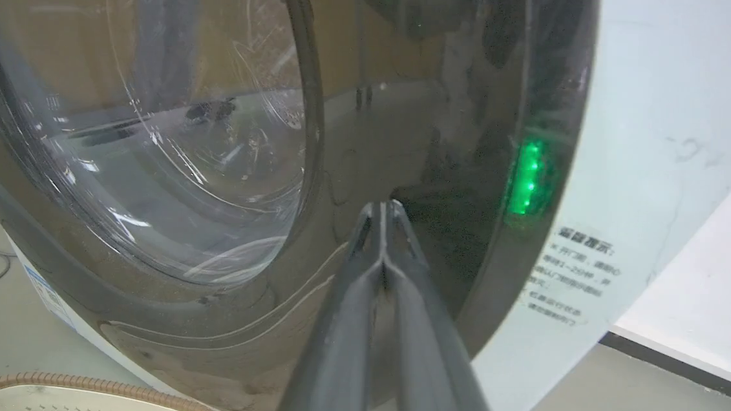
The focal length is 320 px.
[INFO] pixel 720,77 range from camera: 8.3 centimetres
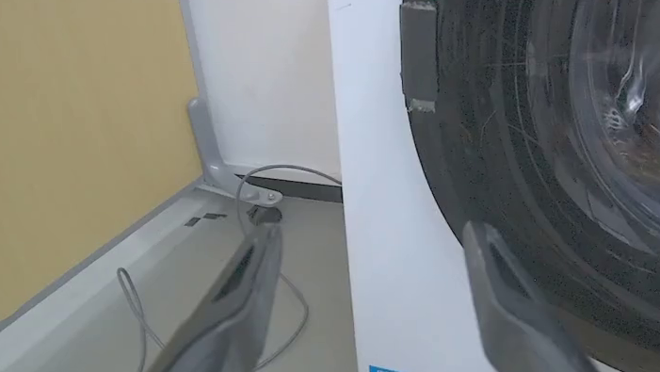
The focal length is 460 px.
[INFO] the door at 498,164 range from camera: 28.7 centimetres
